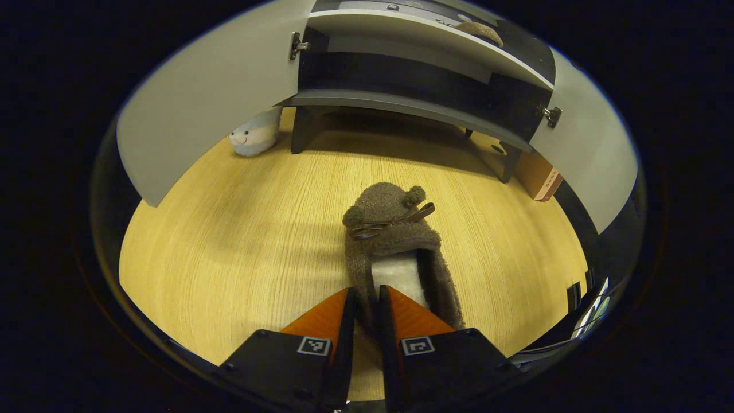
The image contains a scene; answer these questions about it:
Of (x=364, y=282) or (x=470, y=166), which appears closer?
(x=364, y=282)

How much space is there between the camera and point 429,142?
1.419 feet

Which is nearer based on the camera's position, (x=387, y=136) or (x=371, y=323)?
(x=371, y=323)

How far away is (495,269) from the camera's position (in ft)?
0.697

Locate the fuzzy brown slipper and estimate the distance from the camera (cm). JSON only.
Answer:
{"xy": [395, 246], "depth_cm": 14.6}

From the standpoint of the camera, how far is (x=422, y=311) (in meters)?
0.100

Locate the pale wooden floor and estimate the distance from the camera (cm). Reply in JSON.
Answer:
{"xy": [229, 241], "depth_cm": 20.0}

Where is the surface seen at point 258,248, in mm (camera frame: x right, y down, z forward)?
(-140, 58, 203)

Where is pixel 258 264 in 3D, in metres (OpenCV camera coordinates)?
(-0.133, 0.078, 0.189)

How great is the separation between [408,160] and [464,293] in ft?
0.975

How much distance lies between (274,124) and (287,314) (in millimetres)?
370

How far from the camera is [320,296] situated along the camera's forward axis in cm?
17.7

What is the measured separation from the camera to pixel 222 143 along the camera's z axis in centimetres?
35.9

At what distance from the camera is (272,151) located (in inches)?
13.48

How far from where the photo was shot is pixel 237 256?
18.9cm

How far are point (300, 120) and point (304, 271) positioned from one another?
0.286 metres

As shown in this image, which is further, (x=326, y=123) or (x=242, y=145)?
(x=326, y=123)

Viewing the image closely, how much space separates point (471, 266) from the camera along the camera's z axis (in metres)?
0.215

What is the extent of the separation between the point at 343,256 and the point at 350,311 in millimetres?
112
